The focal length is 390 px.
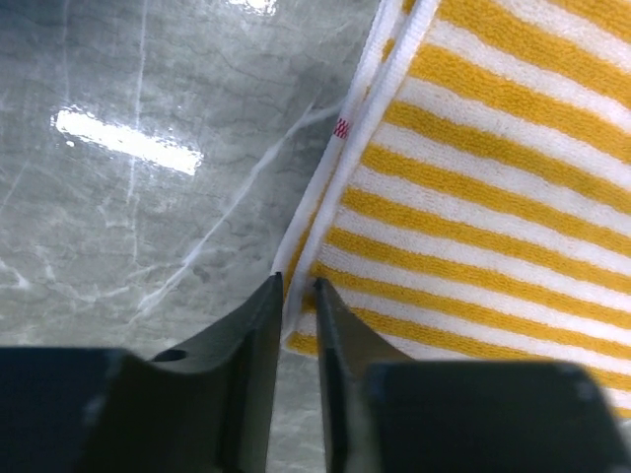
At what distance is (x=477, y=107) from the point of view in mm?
140

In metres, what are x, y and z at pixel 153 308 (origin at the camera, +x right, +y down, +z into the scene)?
(-0.070, 0.030, 0.167)

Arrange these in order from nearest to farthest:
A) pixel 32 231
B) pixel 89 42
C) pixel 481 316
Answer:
pixel 89 42, pixel 32 231, pixel 481 316

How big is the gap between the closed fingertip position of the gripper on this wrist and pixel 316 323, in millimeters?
20

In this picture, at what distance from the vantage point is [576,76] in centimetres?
13.9

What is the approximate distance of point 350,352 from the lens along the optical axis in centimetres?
7.7

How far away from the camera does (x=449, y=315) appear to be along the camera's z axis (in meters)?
0.175

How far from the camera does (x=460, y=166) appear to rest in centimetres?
14.8

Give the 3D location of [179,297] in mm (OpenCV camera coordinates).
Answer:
(-58, 25, 166)

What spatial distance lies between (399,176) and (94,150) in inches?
4.41

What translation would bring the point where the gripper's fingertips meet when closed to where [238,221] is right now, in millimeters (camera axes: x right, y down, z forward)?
(-25, -25, 6)

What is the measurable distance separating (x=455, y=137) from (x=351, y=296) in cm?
7.3

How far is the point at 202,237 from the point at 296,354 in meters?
0.068

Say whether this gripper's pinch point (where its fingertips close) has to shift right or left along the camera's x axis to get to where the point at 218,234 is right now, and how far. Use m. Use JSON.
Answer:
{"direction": "left", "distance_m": 0.033}

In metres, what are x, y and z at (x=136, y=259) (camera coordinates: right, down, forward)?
(-0.072, 0.008, 0.156)

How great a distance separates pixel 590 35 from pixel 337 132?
0.307ft

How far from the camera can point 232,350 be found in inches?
3.19

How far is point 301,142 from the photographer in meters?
0.146

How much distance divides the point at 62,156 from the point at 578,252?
0.214m

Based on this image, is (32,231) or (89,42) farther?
(32,231)

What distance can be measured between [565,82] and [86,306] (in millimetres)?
208

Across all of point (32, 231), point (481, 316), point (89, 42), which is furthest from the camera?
point (481, 316)

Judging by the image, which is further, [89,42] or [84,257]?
[84,257]

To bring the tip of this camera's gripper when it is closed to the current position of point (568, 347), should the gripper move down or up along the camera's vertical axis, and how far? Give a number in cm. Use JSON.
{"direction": "down", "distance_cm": 3.7}

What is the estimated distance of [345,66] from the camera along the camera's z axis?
136 millimetres

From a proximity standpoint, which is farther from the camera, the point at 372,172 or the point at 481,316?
the point at 481,316

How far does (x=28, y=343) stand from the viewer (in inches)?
6.53
